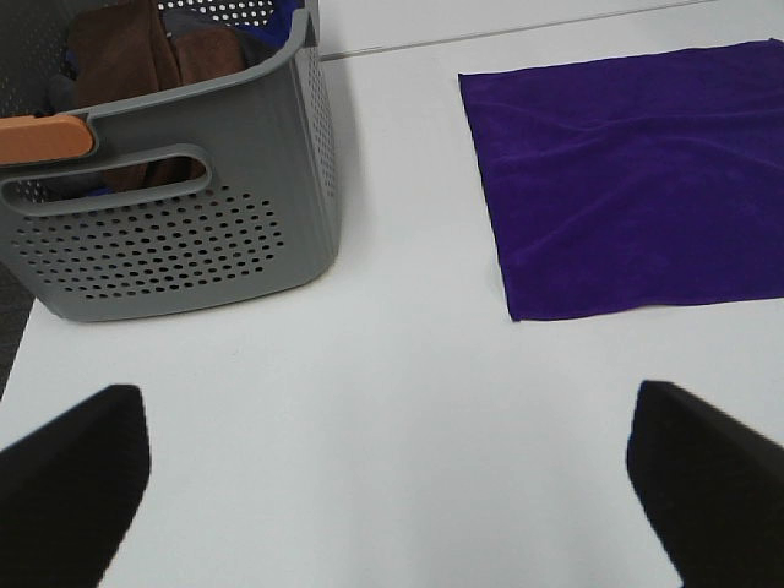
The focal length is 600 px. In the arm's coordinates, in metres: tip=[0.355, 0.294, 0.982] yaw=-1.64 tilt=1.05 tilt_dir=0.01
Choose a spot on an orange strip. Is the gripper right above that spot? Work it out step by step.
Orange strip: pixel (43, 137)
Going straight down, the gripper lands: below the picture
Gap right in the picture ≈ -0.192 m
Gap up in the picture ≈ 0.207 m
Picture right, in the arm's axes = (cos(yaw), sin(yaw)) = (cos(-1.64), sin(-1.64)) = (-0.069, -0.998)
Picture up, in the arm's axes = (-sin(yaw), cos(yaw)) = (0.998, -0.069)
Move = gap right · picture right + gap up · picture up = -0.192 · (-0.069, -0.998) + 0.207 · (0.998, -0.069) = (0.220, 0.177) m
New position = tip + move = (0.355, 0.294) + (0.220, 0.177) = (0.575, 0.471) m
Length of the move = √(0.220² + 0.177²) = 0.282 m
Lined up (within 0.02 m)? 0.282 ≥ 0.02, so no
